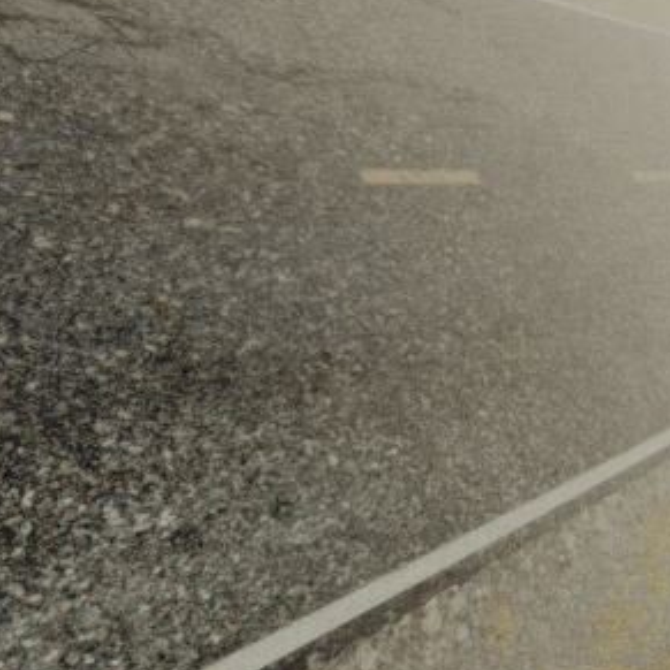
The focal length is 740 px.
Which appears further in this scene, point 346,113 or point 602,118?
point 602,118

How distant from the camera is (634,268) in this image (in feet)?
34.3

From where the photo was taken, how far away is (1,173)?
499cm

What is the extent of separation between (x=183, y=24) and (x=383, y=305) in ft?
10.5

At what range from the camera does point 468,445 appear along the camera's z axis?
688 centimetres

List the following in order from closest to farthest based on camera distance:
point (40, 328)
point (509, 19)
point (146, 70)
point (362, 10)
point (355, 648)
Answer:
point (40, 328), point (355, 648), point (146, 70), point (362, 10), point (509, 19)

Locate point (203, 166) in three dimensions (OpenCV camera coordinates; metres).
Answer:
(-1.13, -1.41, 6.22)

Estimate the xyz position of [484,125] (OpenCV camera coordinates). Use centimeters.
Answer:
(184, -262, 960)

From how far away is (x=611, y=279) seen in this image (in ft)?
32.5

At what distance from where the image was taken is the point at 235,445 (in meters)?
5.27

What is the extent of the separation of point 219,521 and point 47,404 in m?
1.40

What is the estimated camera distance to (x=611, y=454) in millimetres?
8344

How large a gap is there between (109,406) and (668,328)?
8.25 metres

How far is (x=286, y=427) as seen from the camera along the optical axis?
5630 mm

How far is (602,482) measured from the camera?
317 inches

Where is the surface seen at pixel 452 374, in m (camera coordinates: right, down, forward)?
(1.09, 0.39, 7.14)

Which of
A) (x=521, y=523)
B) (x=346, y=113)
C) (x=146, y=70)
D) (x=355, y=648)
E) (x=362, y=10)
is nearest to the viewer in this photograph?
(x=355, y=648)

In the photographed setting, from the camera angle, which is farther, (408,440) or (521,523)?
(521,523)

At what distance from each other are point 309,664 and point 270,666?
382 millimetres

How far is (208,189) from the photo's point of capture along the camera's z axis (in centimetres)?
614

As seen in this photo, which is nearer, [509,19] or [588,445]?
[588,445]

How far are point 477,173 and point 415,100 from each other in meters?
1.13

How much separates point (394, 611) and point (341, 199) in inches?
149
